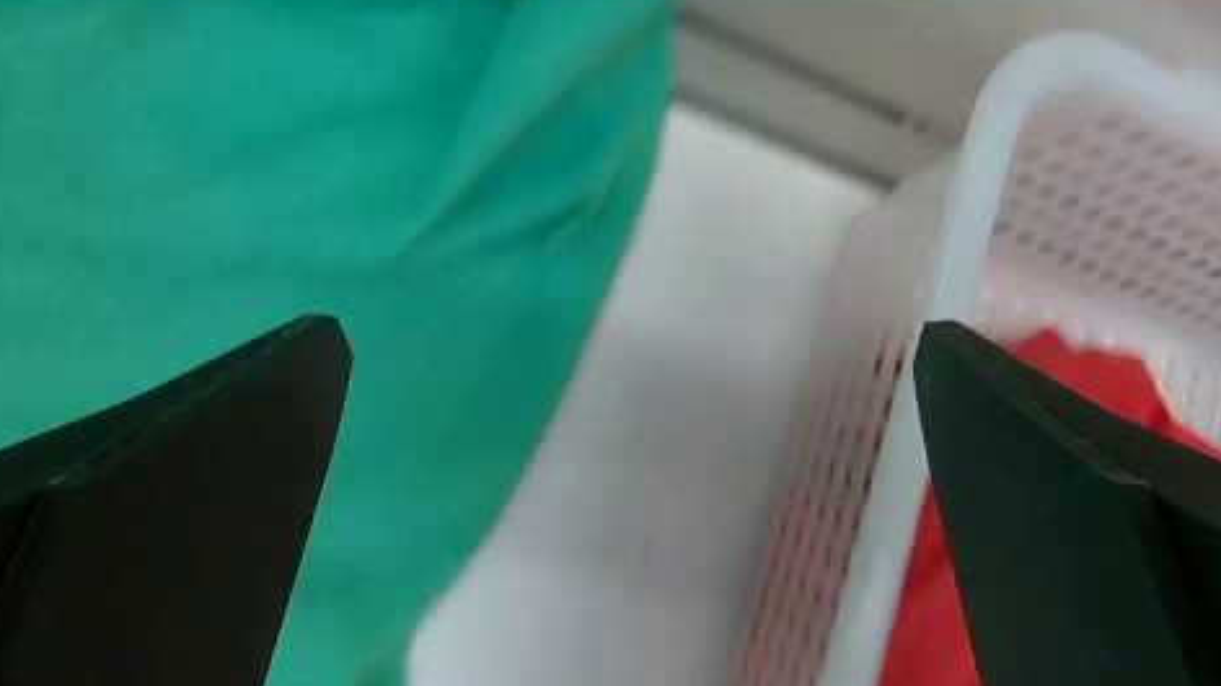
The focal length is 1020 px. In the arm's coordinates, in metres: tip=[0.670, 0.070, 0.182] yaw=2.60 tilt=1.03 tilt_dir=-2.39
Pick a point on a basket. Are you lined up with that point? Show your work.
Basket: pixel (1123, 208)
Going straight down, the gripper lands at: (427, 320)
Gap right in the picture ≈ 0.205 m
Gap up in the picture ≈ 0.036 m
Picture right, in the arm's axes = (cos(yaw), sin(yaw)) = (cos(2.60), sin(2.60)) = (-0.857, 0.516)
Picture up, in the arm's axes = (-sin(yaw), cos(yaw)) = (-0.516, -0.857)
Move = gap right × picture right + gap up × picture up = 0.205 × (-0.857, 0.516) + 0.036 × (-0.516, -0.857) = (-0.194, 0.075) m
Goal = tip + move = (0.670, 0.070) + (-0.194, 0.075) = (0.476, 0.145) m
Distance to move = √((-0.194)² + 0.075²) = 0.208 m
Lined up (within 0.02 m)? 0.208 ≥ 0.02, so no
